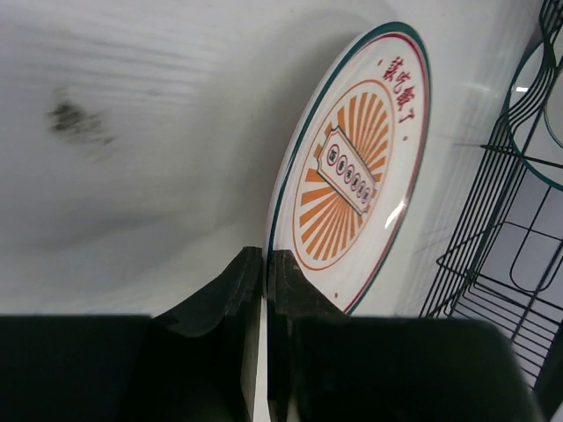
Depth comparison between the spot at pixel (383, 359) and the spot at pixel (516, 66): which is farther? The spot at pixel (516, 66).
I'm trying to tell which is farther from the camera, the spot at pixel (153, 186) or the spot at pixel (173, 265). The spot at pixel (173, 265).
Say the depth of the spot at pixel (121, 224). 4.7 inches.
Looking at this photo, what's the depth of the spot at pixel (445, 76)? 9.9 inches.
